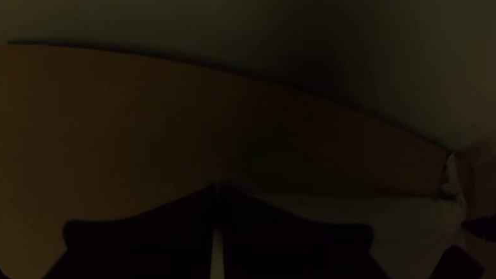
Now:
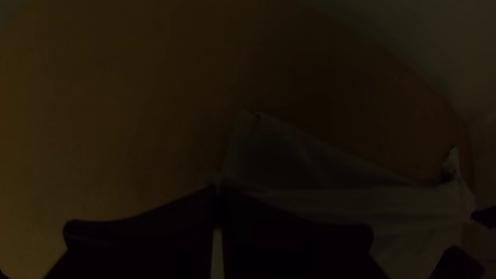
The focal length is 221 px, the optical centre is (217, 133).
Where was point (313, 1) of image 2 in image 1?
[328, 80]
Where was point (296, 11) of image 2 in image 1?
[304, 107]
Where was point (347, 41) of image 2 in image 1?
[368, 140]
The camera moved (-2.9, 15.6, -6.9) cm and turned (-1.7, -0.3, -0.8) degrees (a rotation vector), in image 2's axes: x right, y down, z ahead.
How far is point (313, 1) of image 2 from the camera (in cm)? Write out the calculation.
Match in image 1: (328, 80)
Lens distortion: too large to triangulate
Depth by eye ≈ 29.9 cm
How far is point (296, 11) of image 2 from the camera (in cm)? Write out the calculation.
Match in image 1: (304, 107)
Lens distortion: too large to triangulate
Depth by eye ≈ 28.5 cm
